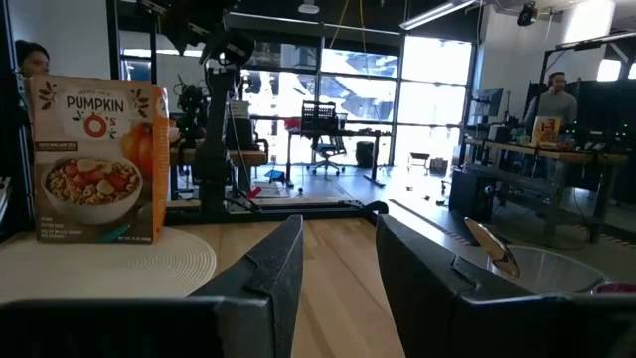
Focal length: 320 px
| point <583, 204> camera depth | 3.04 m |
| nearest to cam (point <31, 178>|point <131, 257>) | point <131, 257> |
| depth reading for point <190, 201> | 0.79 m |
